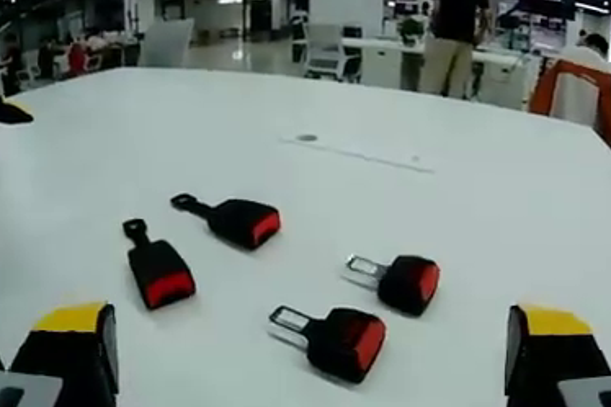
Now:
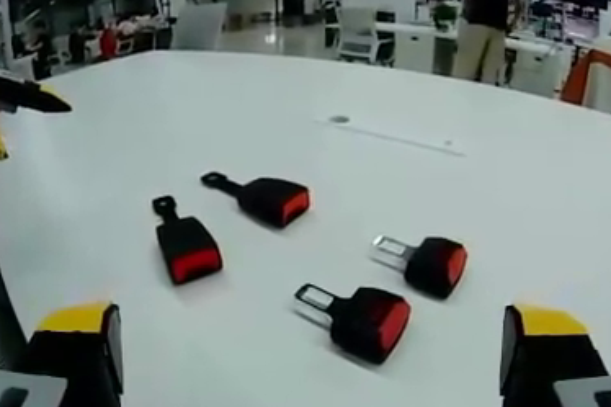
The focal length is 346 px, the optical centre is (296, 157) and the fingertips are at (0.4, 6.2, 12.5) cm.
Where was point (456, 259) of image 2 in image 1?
[429, 276]
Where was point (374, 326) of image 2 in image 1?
[351, 345]
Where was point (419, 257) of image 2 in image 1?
[391, 275]
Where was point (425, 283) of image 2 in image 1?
[399, 301]
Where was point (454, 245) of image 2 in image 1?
[427, 263]
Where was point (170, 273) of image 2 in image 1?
[143, 298]
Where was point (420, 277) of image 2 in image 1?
[394, 295]
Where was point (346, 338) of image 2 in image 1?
[323, 359]
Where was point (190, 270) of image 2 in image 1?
[163, 294]
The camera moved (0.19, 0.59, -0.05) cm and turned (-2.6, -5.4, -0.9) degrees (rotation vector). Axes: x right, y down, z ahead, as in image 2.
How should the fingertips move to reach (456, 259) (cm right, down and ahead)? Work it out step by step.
Match in image 1: (429, 276)
Lens distortion: too large to triangulate
Depth by eye ≈ 27.5 cm
Right of the camera ≈ 14.3 cm
Down from the camera ≈ 9.1 cm
From the fingertips = (right, down, depth) - fingertips = (14.3, 9.1, 27.5) - (0.4, 6.2, 12.5) = (13.9, 2.9, 15.0) cm
Between the fingers? no
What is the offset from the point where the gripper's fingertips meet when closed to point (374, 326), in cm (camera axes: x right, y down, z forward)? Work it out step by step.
Match in image 1: (351, 345)
Lens distortion: too large to triangulate
Depth by eye ≈ 21.5 cm
Right of the camera ≈ 5.5 cm
Down from the camera ≈ 11.7 cm
From the fingertips = (right, down, depth) - fingertips = (5.5, 11.7, 21.5) - (0.4, 6.2, 12.5) = (5.1, 5.5, 9.0) cm
Between the fingers? no
